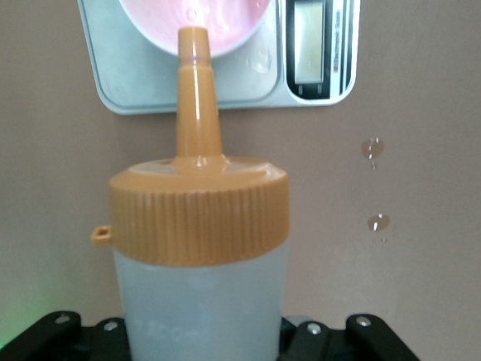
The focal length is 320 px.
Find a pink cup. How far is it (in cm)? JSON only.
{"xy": [227, 7], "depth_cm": 17.0}
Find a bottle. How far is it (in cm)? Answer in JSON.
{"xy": [198, 232], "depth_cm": 7.1}
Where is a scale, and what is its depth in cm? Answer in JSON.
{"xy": [297, 60], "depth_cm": 23.9}
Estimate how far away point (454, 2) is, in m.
0.231
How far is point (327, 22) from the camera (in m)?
0.228
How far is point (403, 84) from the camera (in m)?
0.255
